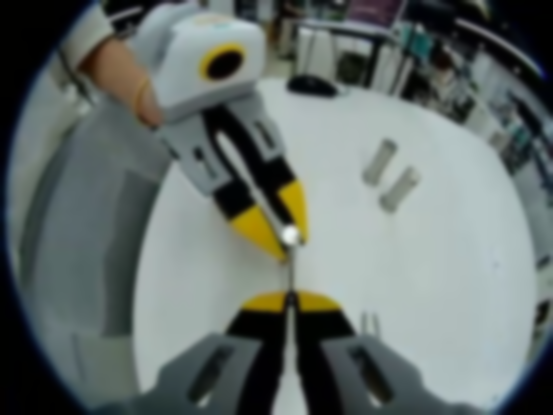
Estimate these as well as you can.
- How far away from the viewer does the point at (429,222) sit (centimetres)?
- 19.5 cm
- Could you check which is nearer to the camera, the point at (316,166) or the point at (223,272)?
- The point at (223,272)
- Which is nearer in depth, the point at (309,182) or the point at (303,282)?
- The point at (303,282)
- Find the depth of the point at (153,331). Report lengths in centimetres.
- 12.5 cm
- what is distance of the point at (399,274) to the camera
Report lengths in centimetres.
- 16.5 cm
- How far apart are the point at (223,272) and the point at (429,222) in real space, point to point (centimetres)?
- 26.3 cm
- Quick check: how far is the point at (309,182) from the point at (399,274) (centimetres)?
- 15.2 cm
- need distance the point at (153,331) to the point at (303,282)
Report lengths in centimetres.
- 17.6 cm
